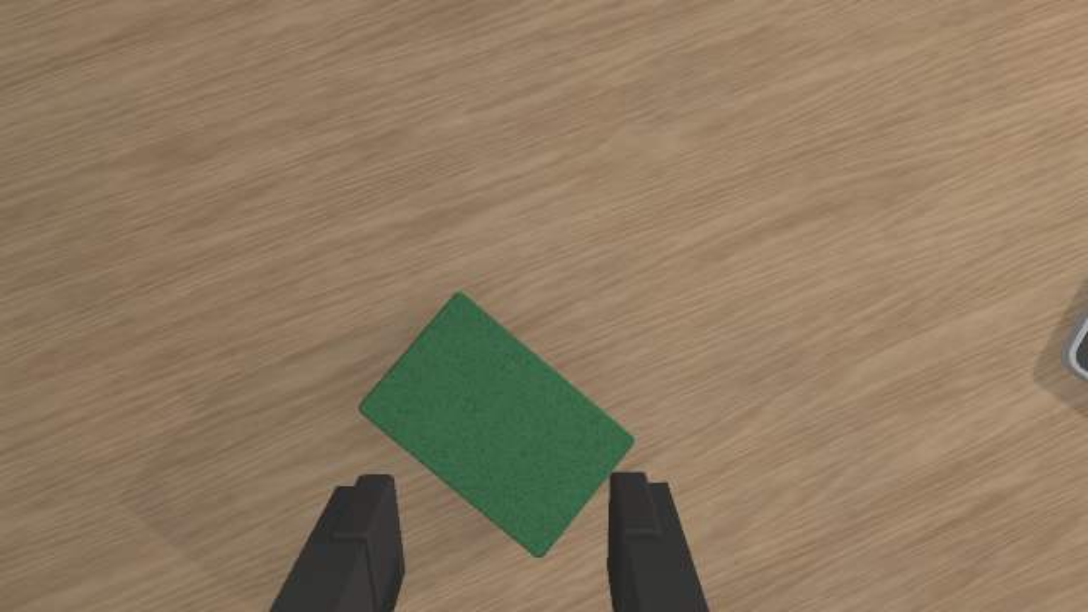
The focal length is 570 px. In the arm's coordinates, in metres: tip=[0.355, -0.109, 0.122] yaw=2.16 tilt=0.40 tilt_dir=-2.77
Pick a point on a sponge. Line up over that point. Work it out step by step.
Sponge: pixel (497, 424)
Going straight down, the gripper lands at: (499, 405)
Offset right in the image ~ -0.001 m
Offset up in the image ~ -0.007 m
Image right, in the arm's axes = (cos(yaw), sin(yaw)) = (cos(2.16), sin(2.16)) = (-0.556, 0.831)
Image up, in the arm's axes = (-sin(yaw), cos(yaw)) = (-0.831, -0.556)
Move = offset right * image right + offset up * image up = -0.001 * (-0.556, 0.831) + (-0.007) * (-0.831, -0.556) = (0.006, 0.003) m
New position = tip + move = (0.355, -0.109) + (0.006, 0.003) = (0.361, -0.106) m
Distance to move = sqrt(0.006**2 + 0.003**2) = 0.007 m
Already lined up (within 0.02 m)? 0.007 < 0.02, so yes
